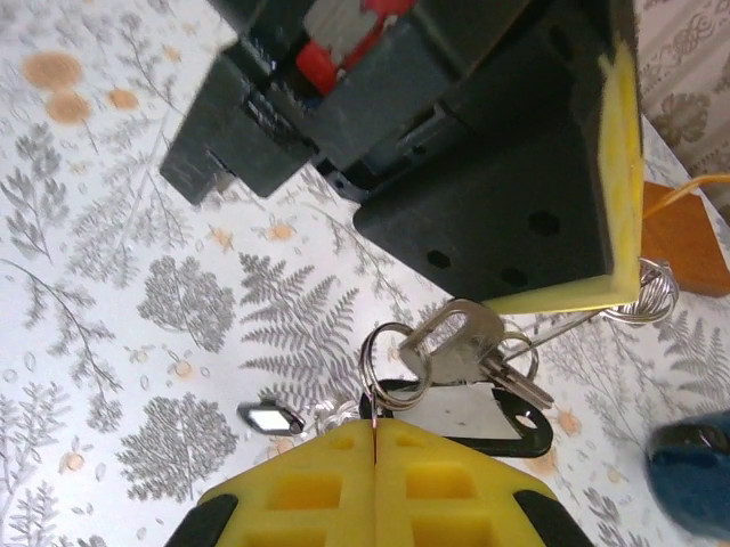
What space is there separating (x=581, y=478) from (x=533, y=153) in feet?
1.082

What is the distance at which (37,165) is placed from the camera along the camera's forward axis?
307 millimetres

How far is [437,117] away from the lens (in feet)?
0.265

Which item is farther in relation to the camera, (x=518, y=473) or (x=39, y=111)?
(x=39, y=111)

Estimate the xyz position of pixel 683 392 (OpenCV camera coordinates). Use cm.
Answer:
(27.7, 10.5, 38.6)

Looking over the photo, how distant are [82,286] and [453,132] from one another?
0.283 m

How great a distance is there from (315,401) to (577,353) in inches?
8.86

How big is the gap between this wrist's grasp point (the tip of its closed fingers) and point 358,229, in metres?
0.050

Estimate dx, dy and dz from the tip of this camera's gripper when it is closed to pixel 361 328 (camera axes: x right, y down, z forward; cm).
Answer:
(-0.7, 0.5, 23.2)

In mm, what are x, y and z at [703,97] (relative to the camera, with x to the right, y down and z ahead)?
(399, -209, 524)

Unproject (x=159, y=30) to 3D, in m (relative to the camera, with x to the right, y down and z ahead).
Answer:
(-0.188, -0.218, 0.395)

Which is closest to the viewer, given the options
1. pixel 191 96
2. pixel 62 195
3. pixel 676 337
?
pixel 62 195

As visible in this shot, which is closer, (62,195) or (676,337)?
(62,195)

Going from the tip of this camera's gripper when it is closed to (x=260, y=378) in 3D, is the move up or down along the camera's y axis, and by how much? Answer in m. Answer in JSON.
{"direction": "down", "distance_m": 0.033}

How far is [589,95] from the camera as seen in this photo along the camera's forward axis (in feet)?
0.233

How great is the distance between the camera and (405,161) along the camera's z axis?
0.094m

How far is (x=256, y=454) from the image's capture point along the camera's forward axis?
0.269m

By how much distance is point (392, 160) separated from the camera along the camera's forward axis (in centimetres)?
9.5

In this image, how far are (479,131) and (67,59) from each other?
1.332 ft

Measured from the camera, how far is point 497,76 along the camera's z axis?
70 mm

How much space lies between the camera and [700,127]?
0.532 meters

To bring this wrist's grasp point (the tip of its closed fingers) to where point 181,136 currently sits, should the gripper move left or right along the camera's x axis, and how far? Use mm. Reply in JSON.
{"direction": "left", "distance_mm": 32}

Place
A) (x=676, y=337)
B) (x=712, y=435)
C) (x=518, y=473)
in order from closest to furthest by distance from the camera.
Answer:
(x=518, y=473) → (x=712, y=435) → (x=676, y=337)

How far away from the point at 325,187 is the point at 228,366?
16.6 centimetres

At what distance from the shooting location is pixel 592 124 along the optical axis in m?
0.070

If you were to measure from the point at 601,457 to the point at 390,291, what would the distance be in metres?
0.204
